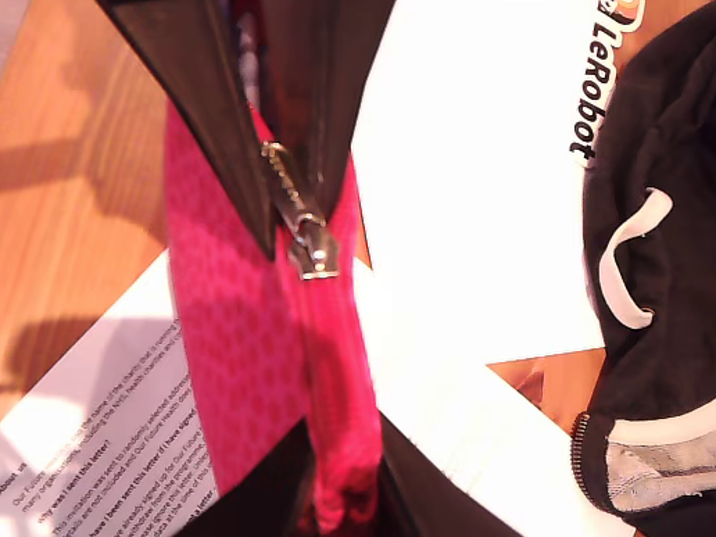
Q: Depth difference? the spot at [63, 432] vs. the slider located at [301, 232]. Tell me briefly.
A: About 14.8 cm further away.
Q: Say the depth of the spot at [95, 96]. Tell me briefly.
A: 31.9 cm from the camera.
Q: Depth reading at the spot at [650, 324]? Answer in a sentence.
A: It's 36.9 cm away.
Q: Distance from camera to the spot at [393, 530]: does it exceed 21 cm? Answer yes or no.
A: No
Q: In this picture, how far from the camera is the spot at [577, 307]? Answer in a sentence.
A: It's roughly 38.7 cm from the lens.
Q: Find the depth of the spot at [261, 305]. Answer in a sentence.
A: It's 14.2 cm away.
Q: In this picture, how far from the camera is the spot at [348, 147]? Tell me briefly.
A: Maybe 12.9 cm.
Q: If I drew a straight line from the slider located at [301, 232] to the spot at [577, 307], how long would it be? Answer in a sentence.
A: I get 30.3 cm.
